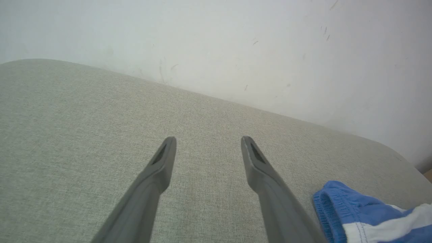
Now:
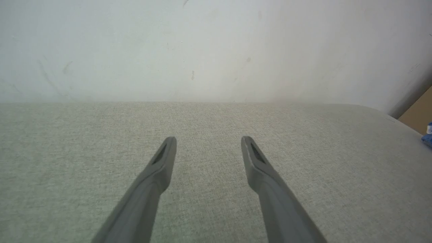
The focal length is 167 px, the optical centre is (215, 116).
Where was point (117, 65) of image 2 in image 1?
[202, 71]
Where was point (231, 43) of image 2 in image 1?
[277, 72]
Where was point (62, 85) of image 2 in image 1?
[167, 76]
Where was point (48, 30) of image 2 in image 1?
[174, 44]
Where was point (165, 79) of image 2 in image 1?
[227, 86]
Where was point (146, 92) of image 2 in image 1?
[212, 92]
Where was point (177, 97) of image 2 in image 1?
[230, 99]
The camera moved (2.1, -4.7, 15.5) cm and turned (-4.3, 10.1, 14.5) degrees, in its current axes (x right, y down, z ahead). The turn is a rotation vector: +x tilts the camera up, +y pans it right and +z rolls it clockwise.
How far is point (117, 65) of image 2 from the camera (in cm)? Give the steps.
In image 1: (202, 71)
Lens distortion: small
Without the rotation = (202, 71) rotated by (4.3, -10.1, -14.5) degrees = (158, 64)
Parallax in x = 158 − 117 = 41 px
Pixels from centre = 158 − 215 = -57 px
Depth = (focal length × move right − pixels from centre × move ahead) / parallax = (167 × 2.1 − (-57) × 15.5) / 41 = (350.7 − (-883.5)) / 41 = 1234.2 / 41 = 30.1 cm
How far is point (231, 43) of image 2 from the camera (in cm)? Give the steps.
In image 1: (277, 72)
Lens distortion: small
Without the rotation = (277, 72) rotated by (4.3, -10.1, -14.5) degrees = (233, 50)
Parallax in y = 50 − 43 = 7 px, too small to triangulate
Estimated depth ≈ 33.9 cm
